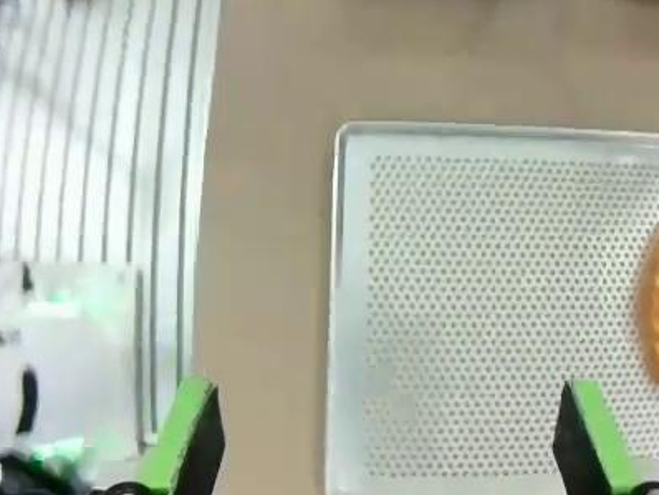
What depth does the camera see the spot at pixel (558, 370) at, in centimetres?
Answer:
44.5 cm
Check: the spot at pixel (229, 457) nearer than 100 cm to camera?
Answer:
yes
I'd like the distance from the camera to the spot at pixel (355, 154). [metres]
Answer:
0.479 m
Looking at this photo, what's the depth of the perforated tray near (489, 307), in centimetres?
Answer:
45.6 cm
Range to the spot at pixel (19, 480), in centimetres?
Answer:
51.5 cm
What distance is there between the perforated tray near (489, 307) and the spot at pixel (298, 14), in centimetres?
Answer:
29.9 cm
